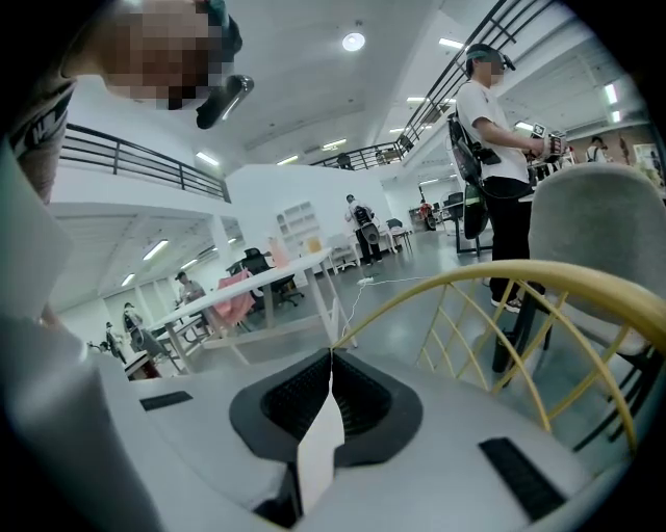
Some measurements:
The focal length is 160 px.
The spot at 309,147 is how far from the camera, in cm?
About 632.6 cm.
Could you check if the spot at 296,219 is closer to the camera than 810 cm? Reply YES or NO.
YES.
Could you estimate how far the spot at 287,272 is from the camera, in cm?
About 44.5 cm.
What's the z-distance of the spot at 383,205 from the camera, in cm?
About 382.6 cm.
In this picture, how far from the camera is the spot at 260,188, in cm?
About 340.5 cm.
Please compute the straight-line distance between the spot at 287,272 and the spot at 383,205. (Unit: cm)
About 403.8 cm.
